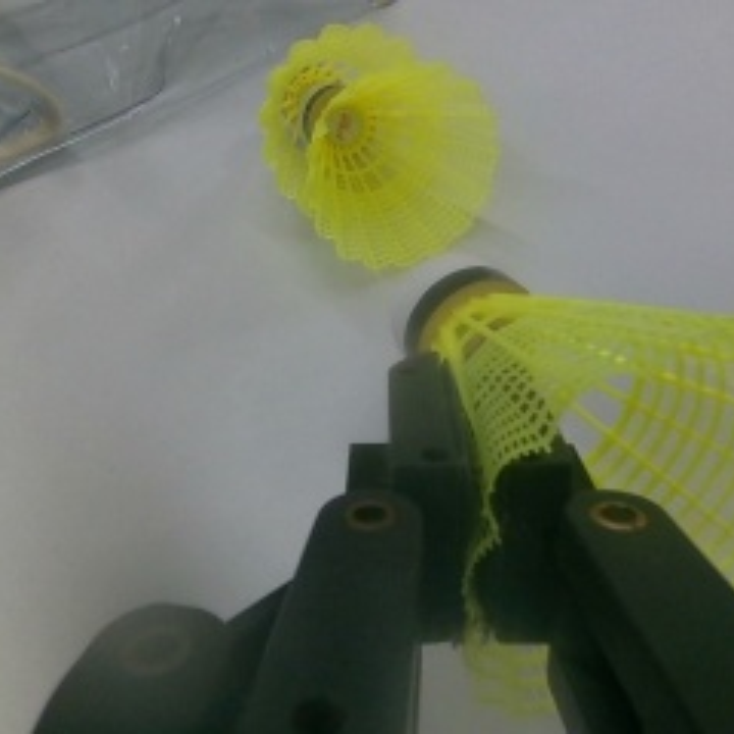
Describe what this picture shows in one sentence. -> A dark gripper holds a yellow shuttlecock by its skirt over a pale surface, with more yellow shuttlecock netting beyond it and a clear plastic item in the top left corner.
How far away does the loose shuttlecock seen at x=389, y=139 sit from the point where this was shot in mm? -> Around 235 mm.
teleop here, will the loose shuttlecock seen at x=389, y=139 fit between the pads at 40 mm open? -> no
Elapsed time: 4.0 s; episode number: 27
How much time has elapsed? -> The elapsed time is 4.0 s.
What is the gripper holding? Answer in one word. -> Shuttlecock
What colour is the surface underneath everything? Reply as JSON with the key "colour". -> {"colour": "white"}
